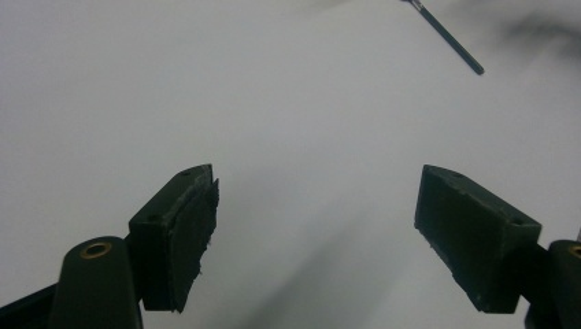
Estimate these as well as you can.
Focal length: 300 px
Between the surface at x=207, y=74 and the surface at x=152, y=125, the one closer to the camera is the surface at x=152, y=125.
The image puts the surface at x=189, y=15 at a depth of 11 in.
Along the camera's viewing axis, the surface at x=466, y=220 is 3 in out.
The image puts the surface at x=432, y=203 at a depth of 4 in.
Seen from the camera, the surface at x=126, y=103 lies at a depth of 8 in.
Along the camera's viewing axis, the surface at x=493, y=85 is 11 in out.
